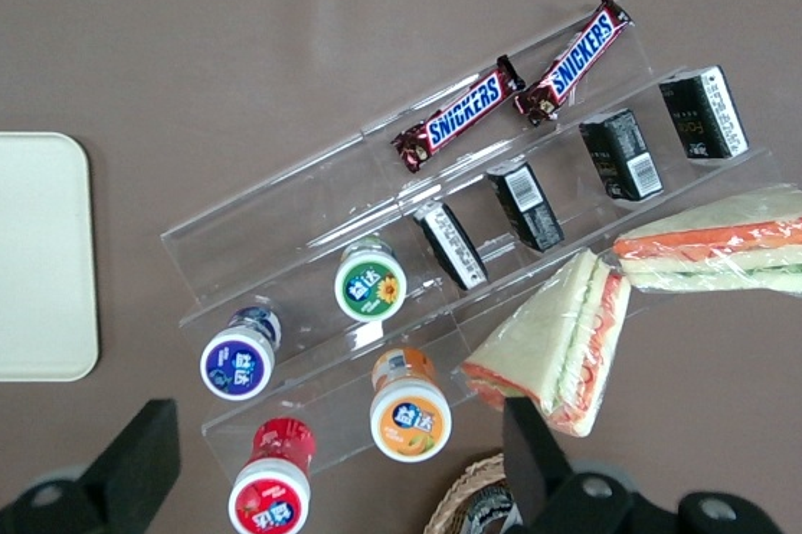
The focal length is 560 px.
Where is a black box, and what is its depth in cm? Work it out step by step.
Position in the image: (612, 136)
Edges: (603, 114), (639, 201)
Apparent span = √((639 − 603)² + (201 − 114)²) = 94 px
True span ≈ 7.7 cm
Distance = focal length × true span ÷ apparent span = 560 × 7.7 ÷ 94 = 45.9 cm
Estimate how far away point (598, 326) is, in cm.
40.3
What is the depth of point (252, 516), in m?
0.38
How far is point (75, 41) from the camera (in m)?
0.56
